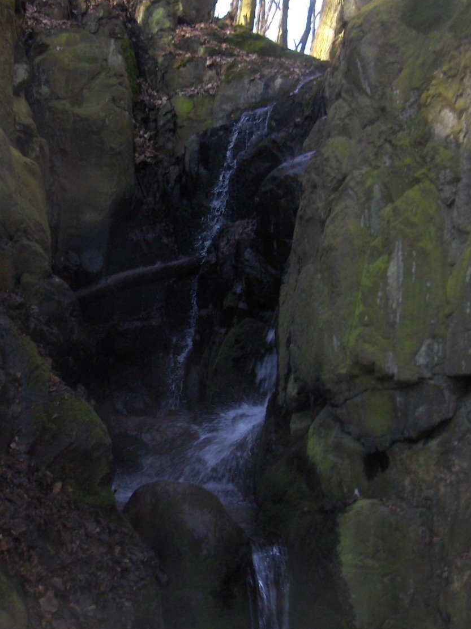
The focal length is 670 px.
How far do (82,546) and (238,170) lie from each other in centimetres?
969

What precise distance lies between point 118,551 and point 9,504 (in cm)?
123

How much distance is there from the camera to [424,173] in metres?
7.15

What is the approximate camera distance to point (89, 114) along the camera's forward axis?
45.7 ft

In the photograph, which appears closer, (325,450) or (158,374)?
(325,450)

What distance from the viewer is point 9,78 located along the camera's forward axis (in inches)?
435

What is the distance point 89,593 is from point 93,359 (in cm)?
642

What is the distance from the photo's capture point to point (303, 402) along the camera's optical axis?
27.1 feet

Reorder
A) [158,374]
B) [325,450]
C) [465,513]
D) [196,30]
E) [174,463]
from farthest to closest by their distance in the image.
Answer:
1. [196,30]
2. [158,374]
3. [174,463]
4. [325,450]
5. [465,513]

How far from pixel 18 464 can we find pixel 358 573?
3485mm

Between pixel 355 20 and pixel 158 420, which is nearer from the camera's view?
pixel 355 20

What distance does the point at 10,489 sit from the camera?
5.98 m

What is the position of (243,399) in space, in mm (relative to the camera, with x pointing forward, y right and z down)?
(11645, 138, 1478)

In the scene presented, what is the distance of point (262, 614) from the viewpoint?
705 cm

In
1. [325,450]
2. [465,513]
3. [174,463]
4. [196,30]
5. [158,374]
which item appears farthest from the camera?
[196,30]

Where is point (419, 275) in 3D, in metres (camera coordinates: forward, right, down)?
(6.97, 1.85, -0.39)

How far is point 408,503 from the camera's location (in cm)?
674

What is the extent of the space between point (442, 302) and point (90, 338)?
23.1 ft

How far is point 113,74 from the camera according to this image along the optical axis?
574 inches

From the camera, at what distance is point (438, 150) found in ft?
23.1

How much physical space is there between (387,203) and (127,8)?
40.1 feet

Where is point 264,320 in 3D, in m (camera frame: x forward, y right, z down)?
(12.24, 0.51, 0.11)

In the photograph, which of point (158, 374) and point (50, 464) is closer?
point (50, 464)
